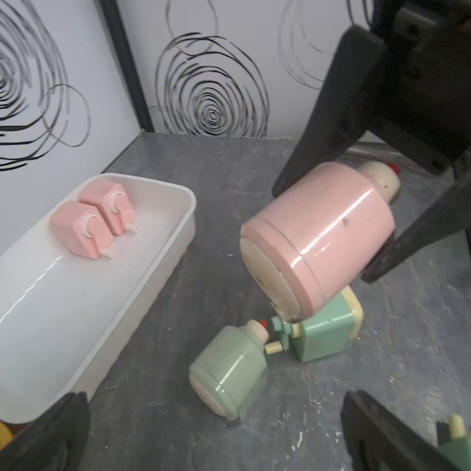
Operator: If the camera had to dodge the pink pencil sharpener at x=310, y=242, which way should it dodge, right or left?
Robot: left
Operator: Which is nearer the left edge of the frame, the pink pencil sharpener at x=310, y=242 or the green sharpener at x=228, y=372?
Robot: the green sharpener
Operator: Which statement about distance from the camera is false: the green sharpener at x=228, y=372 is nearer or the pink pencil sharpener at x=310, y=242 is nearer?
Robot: the green sharpener is nearer
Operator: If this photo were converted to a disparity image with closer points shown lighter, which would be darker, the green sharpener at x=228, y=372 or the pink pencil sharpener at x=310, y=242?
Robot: the green sharpener
